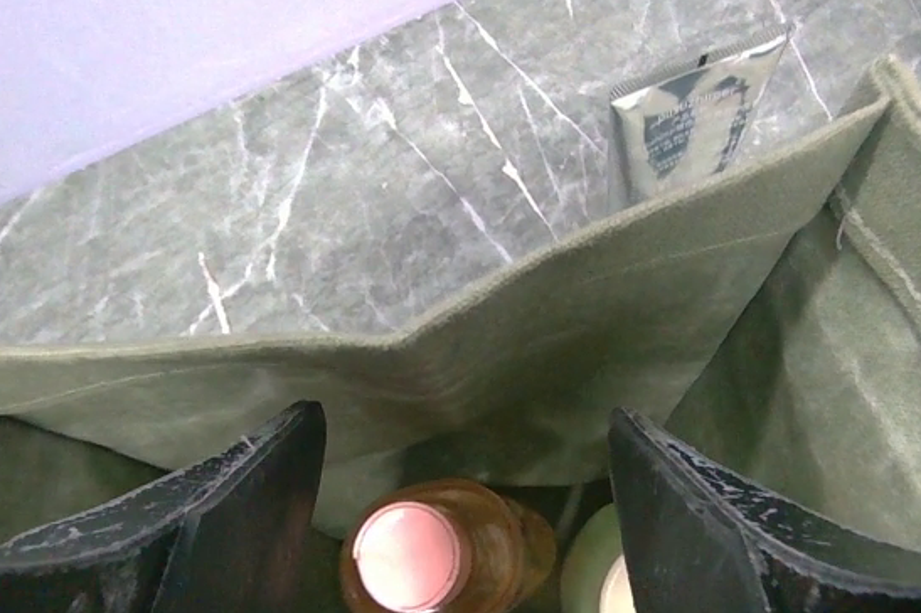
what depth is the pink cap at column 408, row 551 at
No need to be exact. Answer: Roughly 18 cm
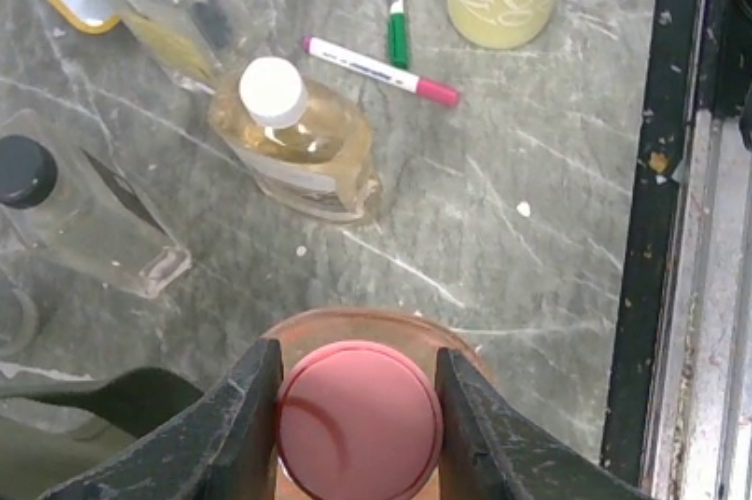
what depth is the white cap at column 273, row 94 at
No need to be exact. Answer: Roughly 35 cm
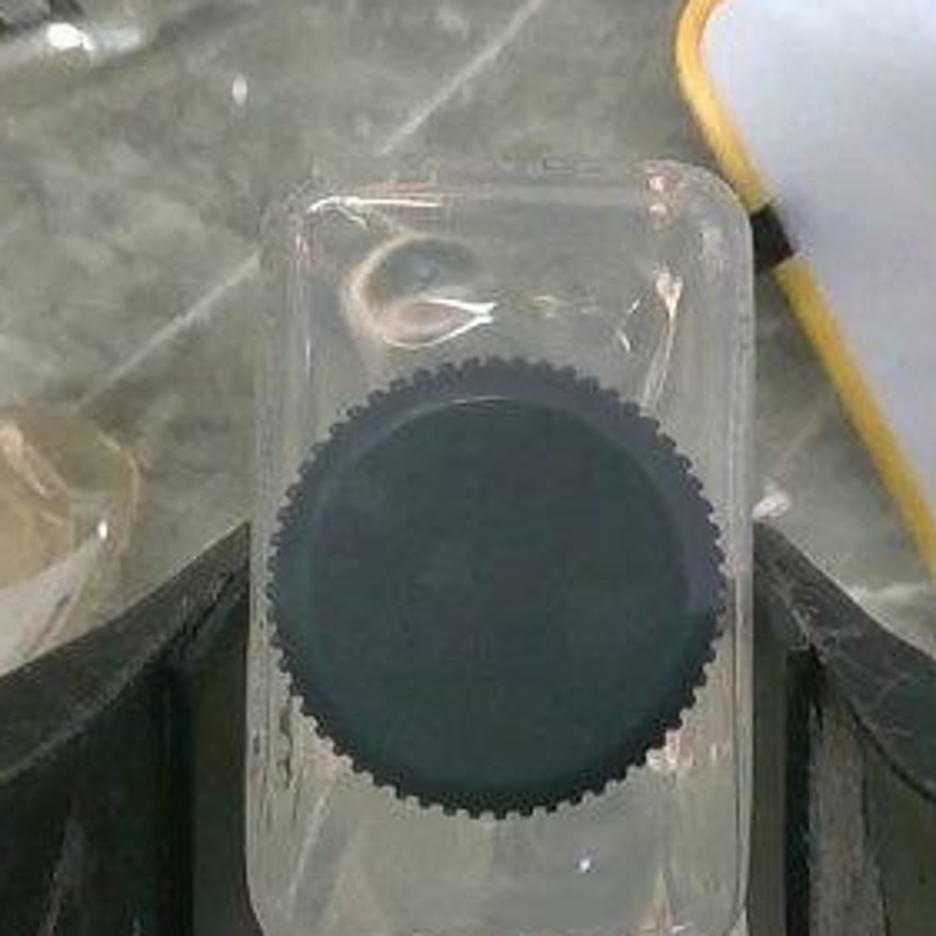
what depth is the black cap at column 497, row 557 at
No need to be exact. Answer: Roughly 10 cm
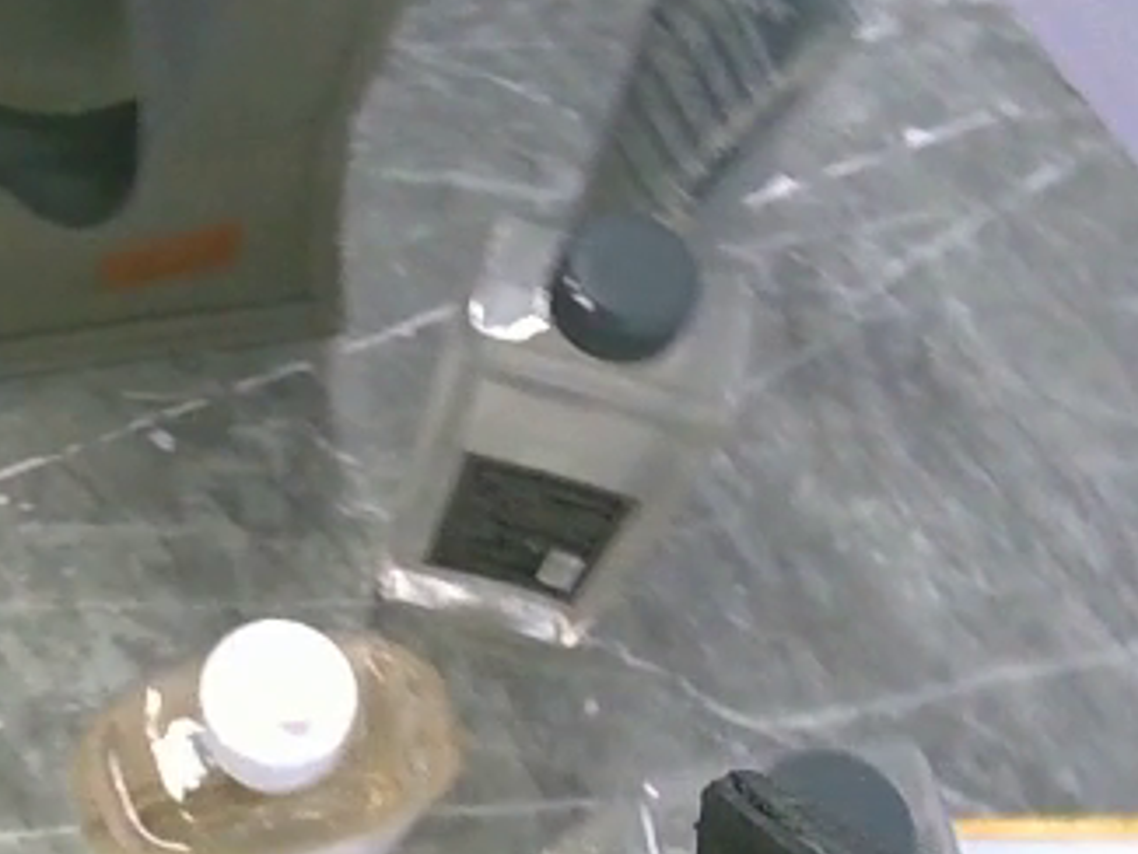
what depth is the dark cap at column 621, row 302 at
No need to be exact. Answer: Roughly 32 cm
